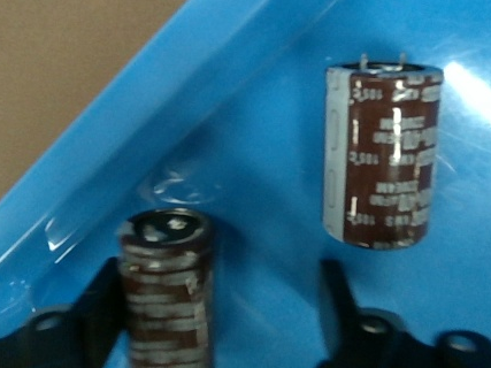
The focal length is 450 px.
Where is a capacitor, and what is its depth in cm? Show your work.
Location: (382, 105)
Opposite edges: (325, 150), (434, 153)
Size in pixels = sqrt((434 - 325)^2 + (153 - 150)^2) = 109 px
True size ≈ 2.7 cm
Distance = focal length * true size / size in pixels = 450 * 2.7 / 109 = 11.1 cm
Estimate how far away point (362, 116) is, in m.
0.107
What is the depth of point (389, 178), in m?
0.108
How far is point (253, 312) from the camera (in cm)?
15.6
